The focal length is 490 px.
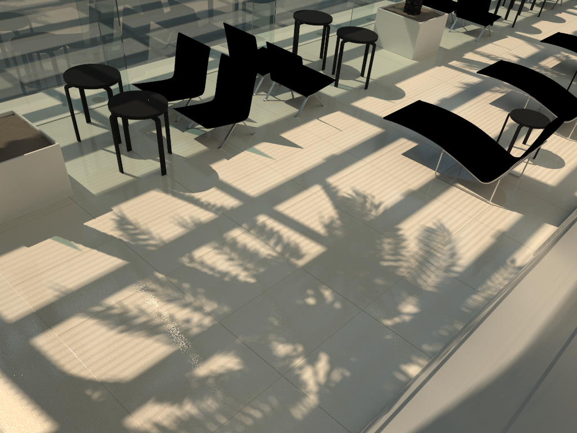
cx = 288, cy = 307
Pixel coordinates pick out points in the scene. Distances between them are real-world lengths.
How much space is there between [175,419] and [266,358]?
3.08ft

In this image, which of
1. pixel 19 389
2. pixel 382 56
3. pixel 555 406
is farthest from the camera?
pixel 382 56

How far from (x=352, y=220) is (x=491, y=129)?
11.8 ft

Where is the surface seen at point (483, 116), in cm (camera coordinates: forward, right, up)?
(803, 318, 312)

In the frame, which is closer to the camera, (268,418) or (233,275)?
(268,418)

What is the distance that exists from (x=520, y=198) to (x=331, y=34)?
5881 mm

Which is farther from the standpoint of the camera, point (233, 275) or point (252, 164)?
point (252, 164)

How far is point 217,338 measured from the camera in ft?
14.5

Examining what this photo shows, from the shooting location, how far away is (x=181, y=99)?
272 inches

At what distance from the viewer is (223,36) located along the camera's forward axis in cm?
809

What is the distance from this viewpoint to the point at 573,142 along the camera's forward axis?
768 cm

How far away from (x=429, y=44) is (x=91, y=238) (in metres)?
7.95

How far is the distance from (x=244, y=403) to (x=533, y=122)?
5.81m

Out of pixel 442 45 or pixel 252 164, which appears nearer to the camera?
pixel 252 164

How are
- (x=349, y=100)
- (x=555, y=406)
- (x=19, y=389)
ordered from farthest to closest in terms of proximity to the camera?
1. (x=349, y=100)
2. (x=19, y=389)
3. (x=555, y=406)

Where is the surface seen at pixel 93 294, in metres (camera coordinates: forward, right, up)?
(4.66, -1.85, 0.13)

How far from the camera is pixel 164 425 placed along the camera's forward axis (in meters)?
3.79

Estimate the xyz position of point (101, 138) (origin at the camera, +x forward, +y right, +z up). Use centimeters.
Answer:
(659, -251, 227)

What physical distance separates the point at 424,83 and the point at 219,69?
400 centimetres

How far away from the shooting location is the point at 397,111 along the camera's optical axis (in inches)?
271

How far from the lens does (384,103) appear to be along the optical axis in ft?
26.5

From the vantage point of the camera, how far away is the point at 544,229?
6.01 meters

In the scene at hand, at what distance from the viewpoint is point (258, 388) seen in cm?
410
